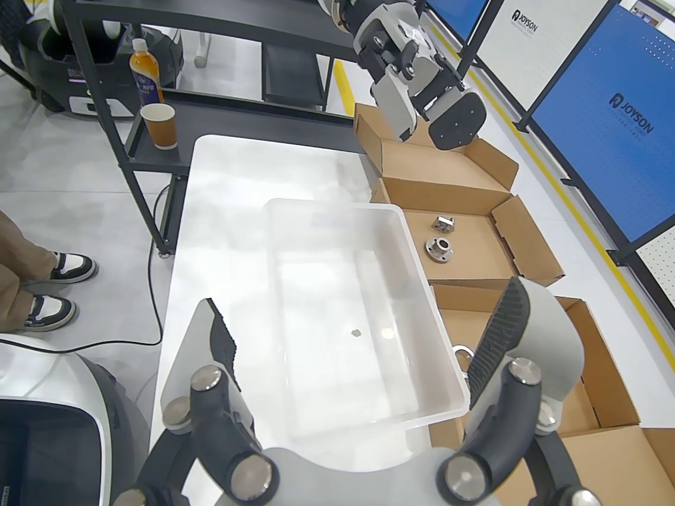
Prompt: What's the end-to-end length of the paper cup at (157, 115) (centimeters)? Number only.
Response: 10.7

Prompt: What gripper opening do I need for the paper cup at (157, 115) (centimeters)? Number only.
Response: 6.7

